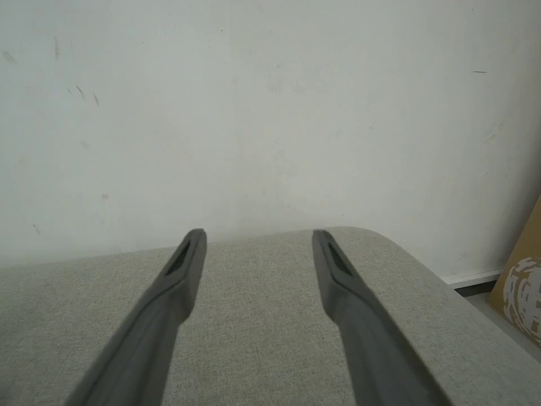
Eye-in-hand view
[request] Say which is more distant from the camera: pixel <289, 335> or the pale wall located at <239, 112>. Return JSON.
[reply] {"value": "pale wall located at <239, 112>"}
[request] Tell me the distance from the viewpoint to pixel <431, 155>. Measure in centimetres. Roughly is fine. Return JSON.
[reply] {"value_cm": 57}
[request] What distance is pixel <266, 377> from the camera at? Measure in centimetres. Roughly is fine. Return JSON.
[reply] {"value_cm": 21}
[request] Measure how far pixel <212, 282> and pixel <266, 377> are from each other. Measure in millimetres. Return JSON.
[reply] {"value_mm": 126}
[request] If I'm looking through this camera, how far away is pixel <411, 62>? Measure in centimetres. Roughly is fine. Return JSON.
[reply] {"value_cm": 47}
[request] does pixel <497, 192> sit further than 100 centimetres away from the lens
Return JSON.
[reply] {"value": false}
